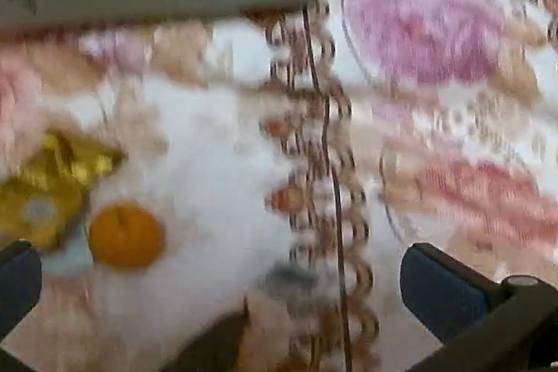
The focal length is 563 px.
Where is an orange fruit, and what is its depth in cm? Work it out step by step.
Position in the image: (127, 236)
Edge pixels: (87, 235), (166, 235)
Size in pixels = 166 - 87 = 79 px
Physical size ≈ 4.0 cm
Distance = focal length * physical size / size in pixels = 563 * 4.0 / 79 = 28.5 cm
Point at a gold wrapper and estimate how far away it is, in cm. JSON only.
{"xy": [48, 189], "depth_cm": 28.5}
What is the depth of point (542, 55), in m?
0.270
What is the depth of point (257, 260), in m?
0.260
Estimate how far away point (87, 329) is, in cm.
24.5
